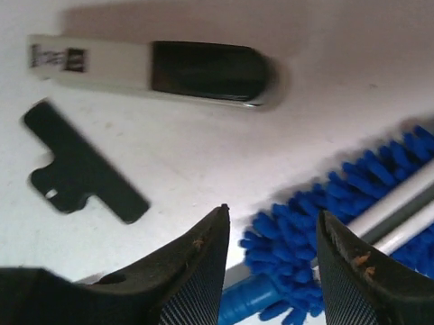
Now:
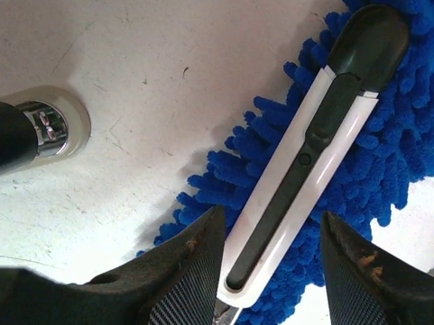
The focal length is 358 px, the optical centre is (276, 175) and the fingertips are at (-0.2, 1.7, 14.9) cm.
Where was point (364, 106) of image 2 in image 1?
out of view
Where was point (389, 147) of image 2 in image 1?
out of view
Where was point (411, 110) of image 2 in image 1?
out of view
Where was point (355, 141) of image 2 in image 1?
out of view
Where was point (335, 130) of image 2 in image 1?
out of view
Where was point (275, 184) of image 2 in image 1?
[417, 188]
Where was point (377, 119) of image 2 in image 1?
out of view
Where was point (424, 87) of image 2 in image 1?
out of view
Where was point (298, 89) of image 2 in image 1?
out of view
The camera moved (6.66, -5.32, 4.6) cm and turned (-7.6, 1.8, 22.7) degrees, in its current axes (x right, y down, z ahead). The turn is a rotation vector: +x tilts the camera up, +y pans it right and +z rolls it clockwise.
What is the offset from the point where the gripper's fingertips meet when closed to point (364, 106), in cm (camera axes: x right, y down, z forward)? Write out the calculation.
Same point in image 1: out of view, so can't triangulate
Depth by eye ≈ 14.6 cm
Right of the camera = (x - centre x) × depth / focal length = (364 - 276) × 14.6 / 358 = 3.6 cm
Down from the camera = (y - centre y) × depth / focal length = (106 - 175) × 14.6 / 358 = -2.8 cm
Offset = (right, down, depth) - fingertips = (3.6, -2.8, 14.6) - (-0.2, 1.7, 14.9) = (3.8, -4.5, -0.3) cm
Between the fingers? no
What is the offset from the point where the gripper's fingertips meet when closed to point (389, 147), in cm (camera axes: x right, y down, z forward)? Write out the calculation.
Same point in image 1: out of view, so can't triangulate
Depth by eye ≈ 15.6 cm
Right of the camera = (x - centre x) × depth / focal length = (389 - 276) × 15.6 / 358 = 4.9 cm
Down from the camera = (y - centre y) × depth / focal length = (147 - 175) × 15.6 / 358 = -1.2 cm
Offset = (right, down, depth) - fingertips = (4.9, -1.2, 15.6) - (-0.2, 1.7, 14.9) = (5.1, -2.9, 0.7) cm
Between the fingers? no
